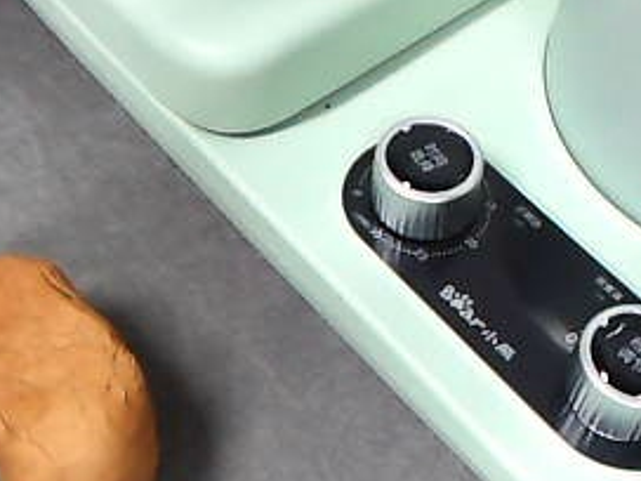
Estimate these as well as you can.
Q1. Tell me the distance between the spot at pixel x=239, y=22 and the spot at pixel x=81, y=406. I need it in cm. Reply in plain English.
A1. Best guess: 12.4 cm.

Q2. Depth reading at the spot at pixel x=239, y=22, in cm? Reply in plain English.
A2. I'd say 33.0 cm.

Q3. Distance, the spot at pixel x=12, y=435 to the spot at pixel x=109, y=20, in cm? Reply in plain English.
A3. I'd say 13.5 cm.

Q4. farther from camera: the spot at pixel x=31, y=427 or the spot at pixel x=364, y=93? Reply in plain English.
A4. The spot at pixel x=364, y=93 is deeper.

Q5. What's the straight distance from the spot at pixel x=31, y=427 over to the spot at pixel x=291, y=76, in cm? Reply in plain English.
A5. Estimated: 13.1 cm.

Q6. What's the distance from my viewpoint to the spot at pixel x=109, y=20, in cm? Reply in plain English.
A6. The depth is 35.0 cm.

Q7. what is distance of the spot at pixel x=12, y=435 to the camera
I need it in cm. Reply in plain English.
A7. The spot at pixel x=12, y=435 sits about 30.0 cm away.

